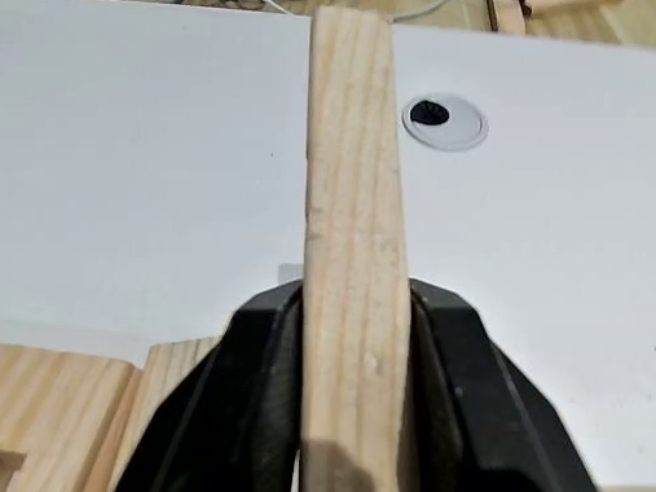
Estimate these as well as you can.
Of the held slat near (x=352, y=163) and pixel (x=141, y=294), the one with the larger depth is pixel (x=141, y=294).
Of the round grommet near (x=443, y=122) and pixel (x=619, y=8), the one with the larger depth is pixel (x=619, y=8).
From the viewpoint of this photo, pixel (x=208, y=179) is 24 centimetres away.
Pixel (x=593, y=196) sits 23 centimetres from the camera.
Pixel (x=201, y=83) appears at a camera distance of 30 centimetres.
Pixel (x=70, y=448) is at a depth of 13 centimetres.
